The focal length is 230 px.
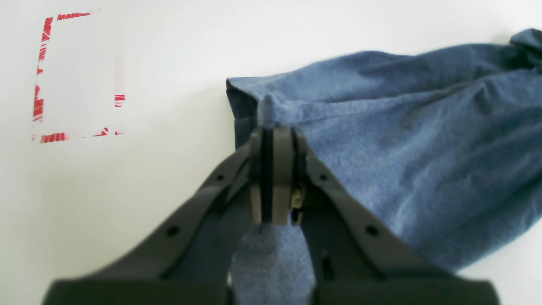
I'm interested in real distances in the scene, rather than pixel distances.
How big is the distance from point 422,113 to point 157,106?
263mm

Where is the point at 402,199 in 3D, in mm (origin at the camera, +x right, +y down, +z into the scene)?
(112, 39, 201)

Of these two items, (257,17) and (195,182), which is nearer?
(195,182)

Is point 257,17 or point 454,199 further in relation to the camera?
point 257,17

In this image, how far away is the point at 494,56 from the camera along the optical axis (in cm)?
25.9

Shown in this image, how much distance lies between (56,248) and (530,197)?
41.4cm

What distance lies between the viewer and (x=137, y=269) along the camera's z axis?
4.9 cm

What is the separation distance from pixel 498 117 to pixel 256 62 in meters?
0.259

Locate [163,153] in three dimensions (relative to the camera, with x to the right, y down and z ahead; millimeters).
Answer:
(-106, -1, 219)

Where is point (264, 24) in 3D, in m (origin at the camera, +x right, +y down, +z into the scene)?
(-0.013, -0.158, 0.278)

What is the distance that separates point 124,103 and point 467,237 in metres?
0.339

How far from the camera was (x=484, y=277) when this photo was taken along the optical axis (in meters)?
0.213

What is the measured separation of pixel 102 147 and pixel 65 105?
59 mm

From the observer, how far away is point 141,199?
0.673ft

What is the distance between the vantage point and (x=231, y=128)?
234mm

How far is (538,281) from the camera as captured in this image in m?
0.213

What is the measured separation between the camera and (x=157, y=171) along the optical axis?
0.700 ft

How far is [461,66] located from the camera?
0.821 feet

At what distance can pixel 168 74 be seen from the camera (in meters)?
0.244

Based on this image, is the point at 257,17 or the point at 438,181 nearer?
the point at 438,181

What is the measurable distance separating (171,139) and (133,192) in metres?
0.058
